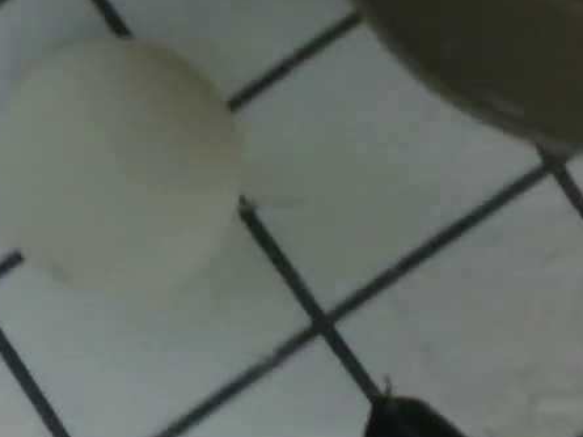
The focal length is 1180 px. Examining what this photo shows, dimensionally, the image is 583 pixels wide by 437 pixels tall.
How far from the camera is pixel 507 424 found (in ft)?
0.676

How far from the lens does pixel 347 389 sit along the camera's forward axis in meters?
0.204

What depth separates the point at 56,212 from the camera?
0.200 metres

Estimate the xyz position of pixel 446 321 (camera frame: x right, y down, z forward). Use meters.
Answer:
(0.026, 0.017, 0.207)

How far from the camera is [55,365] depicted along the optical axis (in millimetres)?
198

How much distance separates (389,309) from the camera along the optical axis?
20.6 centimetres

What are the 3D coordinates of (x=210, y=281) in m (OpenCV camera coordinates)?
(-0.014, 0.011, 0.203)

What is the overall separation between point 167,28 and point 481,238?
65 millimetres

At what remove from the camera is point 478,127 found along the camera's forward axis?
0.211 metres

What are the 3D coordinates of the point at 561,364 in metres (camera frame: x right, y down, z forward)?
(0.044, 0.024, 0.208)

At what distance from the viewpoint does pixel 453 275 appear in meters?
0.208

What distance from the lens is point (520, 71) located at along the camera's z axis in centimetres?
11.7

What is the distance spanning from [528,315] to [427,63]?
0.330 ft

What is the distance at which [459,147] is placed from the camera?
0.211 meters

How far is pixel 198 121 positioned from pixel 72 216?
2.7cm

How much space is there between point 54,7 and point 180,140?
0.033 m

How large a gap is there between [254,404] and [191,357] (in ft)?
0.043

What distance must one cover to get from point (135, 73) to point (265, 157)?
0.088ft
